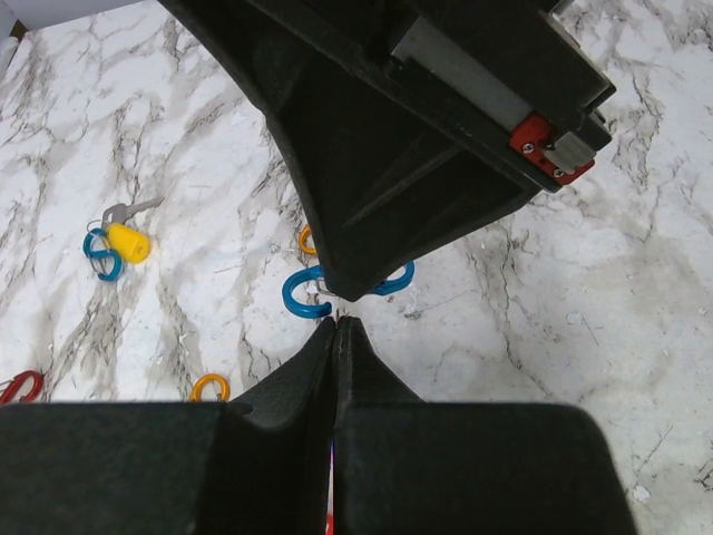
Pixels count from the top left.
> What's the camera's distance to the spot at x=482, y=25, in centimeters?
6.6 centimeters
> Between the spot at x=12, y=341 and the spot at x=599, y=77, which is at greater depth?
the spot at x=12, y=341
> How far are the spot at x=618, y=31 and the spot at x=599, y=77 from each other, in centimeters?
30.2 centimeters
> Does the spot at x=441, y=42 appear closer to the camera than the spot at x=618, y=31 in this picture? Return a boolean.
true
